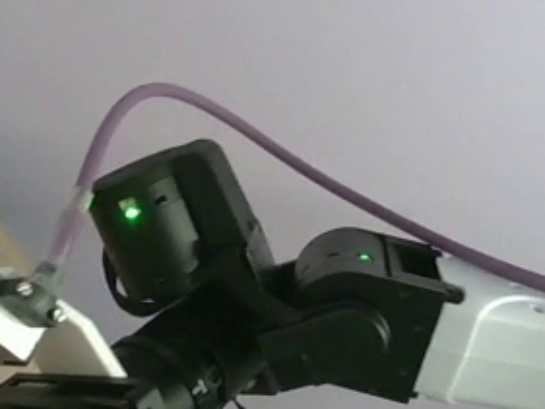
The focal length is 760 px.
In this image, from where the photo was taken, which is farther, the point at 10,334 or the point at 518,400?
the point at 518,400

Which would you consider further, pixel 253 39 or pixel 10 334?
pixel 253 39

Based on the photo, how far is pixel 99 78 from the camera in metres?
0.698

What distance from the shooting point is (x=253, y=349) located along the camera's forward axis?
0.366m

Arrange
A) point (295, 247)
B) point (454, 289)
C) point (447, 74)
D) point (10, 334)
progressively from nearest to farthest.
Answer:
point (10, 334)
point (454, 289)
point (447, 74)
point (295, 247)

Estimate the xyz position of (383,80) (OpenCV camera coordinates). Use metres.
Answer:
(0.091, -0.103, 0.675)

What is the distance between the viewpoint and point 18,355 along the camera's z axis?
0.283 meters

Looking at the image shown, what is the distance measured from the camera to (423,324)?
0.338 m

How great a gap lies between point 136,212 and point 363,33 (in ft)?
1.259

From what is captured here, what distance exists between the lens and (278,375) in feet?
1.125

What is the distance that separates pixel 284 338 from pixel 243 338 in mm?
35

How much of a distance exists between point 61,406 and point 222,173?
5.06 inches

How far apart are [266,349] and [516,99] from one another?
41.3cm

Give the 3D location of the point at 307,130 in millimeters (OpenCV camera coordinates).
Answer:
(29, -63, 690)

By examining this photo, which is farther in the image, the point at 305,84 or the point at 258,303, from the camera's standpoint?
the point at 305,84

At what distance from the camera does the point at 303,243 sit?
2.341 feet

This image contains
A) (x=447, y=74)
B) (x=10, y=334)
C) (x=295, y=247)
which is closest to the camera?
(x=10, y=334)

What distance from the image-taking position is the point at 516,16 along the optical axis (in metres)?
0.654

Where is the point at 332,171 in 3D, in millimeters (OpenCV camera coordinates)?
(51, -28, 696)

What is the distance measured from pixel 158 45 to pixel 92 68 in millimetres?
66

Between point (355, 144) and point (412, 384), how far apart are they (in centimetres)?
36.8

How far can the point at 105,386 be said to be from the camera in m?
0.293

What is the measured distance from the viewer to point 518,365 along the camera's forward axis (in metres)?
0.346
